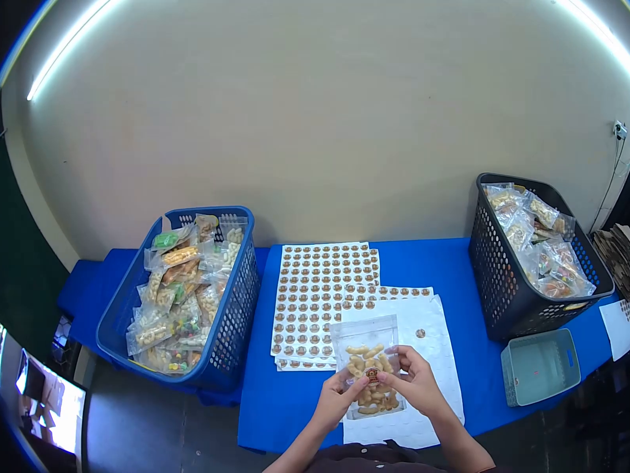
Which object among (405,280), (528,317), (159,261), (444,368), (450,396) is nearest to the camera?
(528,317)

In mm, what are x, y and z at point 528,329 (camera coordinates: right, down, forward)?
(639, 285, 472)

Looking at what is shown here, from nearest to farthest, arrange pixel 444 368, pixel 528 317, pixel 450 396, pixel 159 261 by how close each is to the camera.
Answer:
1. pixel 528 317
2. pixel 450 396
3. pixel 444 368
4. pixel 159 261

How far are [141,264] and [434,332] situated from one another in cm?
103.6

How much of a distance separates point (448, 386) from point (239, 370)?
24.23 inches

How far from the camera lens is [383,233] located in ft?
3.108

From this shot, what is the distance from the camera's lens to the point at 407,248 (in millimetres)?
954

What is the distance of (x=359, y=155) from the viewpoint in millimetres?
750

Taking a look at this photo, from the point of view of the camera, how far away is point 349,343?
336mm

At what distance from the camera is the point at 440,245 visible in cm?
94.1

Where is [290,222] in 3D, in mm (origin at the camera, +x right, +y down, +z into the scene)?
(-93, -53, 932)

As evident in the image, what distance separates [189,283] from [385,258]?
0.723 metres

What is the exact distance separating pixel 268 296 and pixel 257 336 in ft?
0.512

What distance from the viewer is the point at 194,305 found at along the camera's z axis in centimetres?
64.4

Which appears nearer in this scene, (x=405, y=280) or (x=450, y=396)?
(x=450, y=396)

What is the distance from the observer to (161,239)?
0.729 m

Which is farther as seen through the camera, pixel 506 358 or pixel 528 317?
pixel 506 358

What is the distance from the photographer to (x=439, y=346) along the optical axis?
634 millimetres

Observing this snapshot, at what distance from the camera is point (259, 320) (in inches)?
30.18

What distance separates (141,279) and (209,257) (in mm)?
288

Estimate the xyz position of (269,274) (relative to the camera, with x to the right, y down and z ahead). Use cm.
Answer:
(-17.6, 14.2, 90.3)

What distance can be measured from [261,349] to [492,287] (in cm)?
75.3

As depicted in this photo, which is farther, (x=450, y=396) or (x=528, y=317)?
(x=450, y=396)
